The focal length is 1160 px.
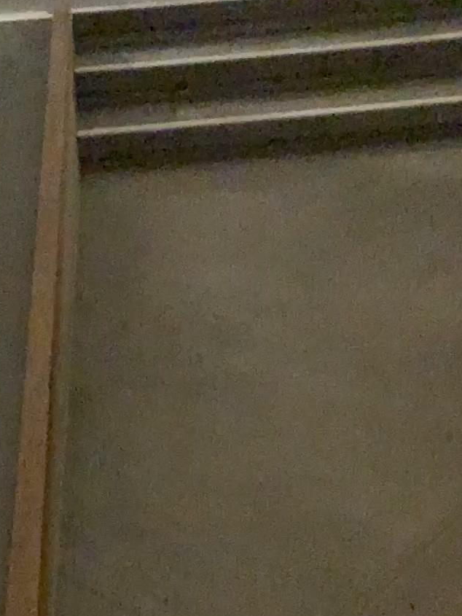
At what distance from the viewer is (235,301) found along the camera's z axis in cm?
331

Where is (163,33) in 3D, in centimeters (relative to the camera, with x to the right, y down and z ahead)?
(-27, -111, 477)

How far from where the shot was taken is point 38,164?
356 cm

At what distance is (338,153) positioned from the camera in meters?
4.34

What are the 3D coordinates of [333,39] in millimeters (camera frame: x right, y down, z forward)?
(410, -1075, 4728)

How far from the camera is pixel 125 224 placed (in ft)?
12.7

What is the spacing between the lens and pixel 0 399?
253cm

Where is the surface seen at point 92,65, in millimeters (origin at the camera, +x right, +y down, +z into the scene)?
(-541, -944, 4614)

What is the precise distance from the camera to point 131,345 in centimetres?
312

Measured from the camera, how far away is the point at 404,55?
187 inches

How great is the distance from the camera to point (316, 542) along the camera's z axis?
2.31 metres

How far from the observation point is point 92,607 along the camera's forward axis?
86.0 inches
